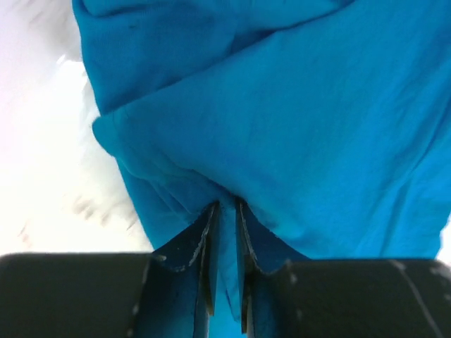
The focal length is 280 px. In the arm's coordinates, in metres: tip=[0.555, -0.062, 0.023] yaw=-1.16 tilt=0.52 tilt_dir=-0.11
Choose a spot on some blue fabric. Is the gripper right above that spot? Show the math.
Blue fabric: at (306, 108)
Where the gripper would land: (226, 204)
Offset right in the image ≈ 0.039 m
Offset up in the image ≈ 0.050 m
Image right, in the arm's axes = (cos(yaw), sin(yaw)) = (cos(-1.16), sin(-1.16)) = (0.399, -0.917)
Image up, in the arm's axes = (-sin(yaw), cos(yaw)) = (0.917, 0.399)
Move = offset right × image right + offset up × image up = 0.039 × (0.399, -0.917) + 0.050 × (0.917, 0.399) = (0.061, -0.016) m
Target = tip + move = (0.555, -0.062) + (0.061, -0.016) = (0.616, -0.078) m
Length of the move = √(0.061² + (-0.016)²) = 0.063 m
Lined up (within 0.02 m)? 0.063 ≥ 0.02, so no
